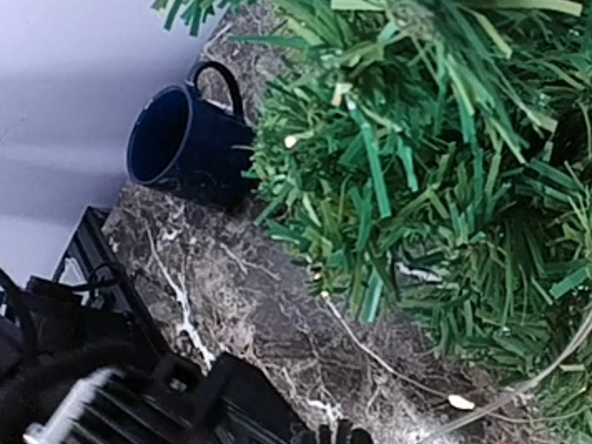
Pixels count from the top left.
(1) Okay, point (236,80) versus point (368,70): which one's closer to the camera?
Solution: point (368,70)
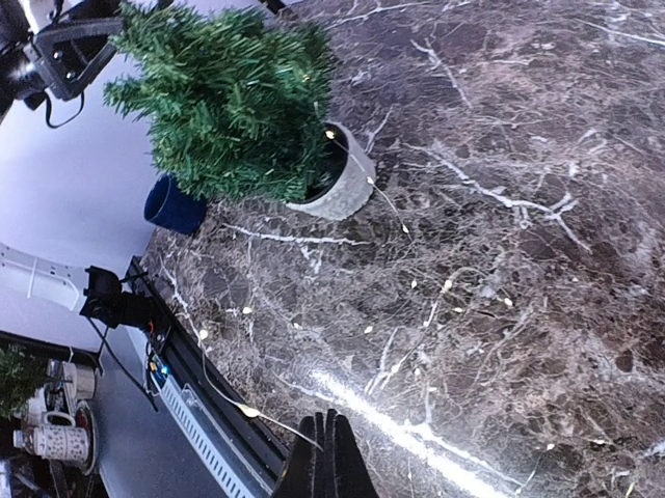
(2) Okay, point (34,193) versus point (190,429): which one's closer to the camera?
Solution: point (190,429)
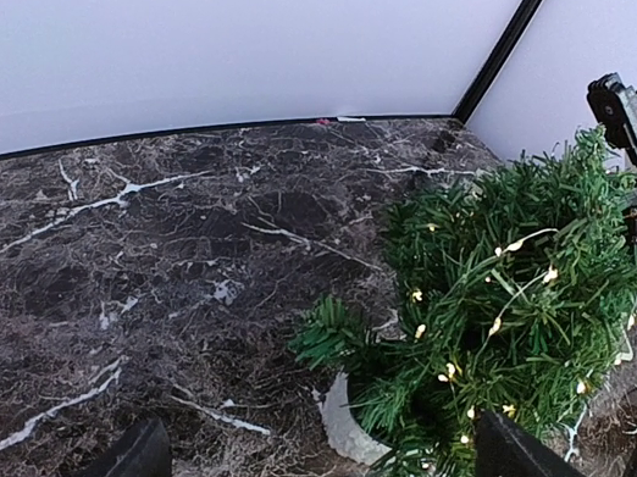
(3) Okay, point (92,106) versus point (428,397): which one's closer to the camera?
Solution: point (428,397)
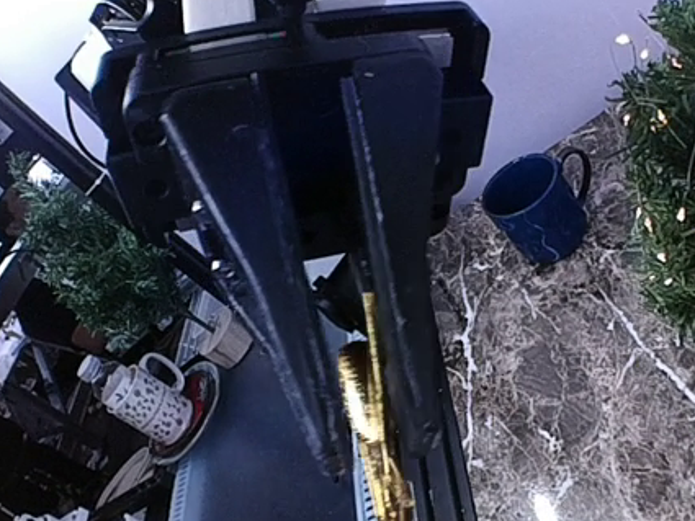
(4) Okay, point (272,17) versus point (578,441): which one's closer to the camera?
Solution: point (272,17)
